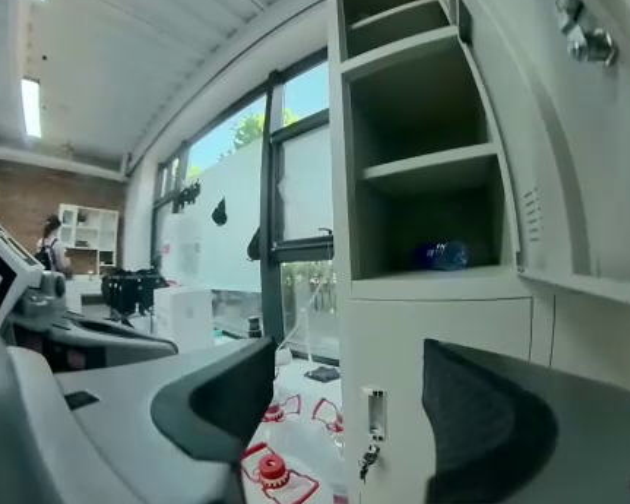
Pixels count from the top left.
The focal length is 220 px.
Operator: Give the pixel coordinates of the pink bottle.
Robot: Not in frame.
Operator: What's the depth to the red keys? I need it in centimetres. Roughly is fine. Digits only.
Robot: Not in this picture.
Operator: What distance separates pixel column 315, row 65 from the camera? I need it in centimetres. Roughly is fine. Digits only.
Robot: 141
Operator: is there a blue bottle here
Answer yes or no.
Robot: Yes.
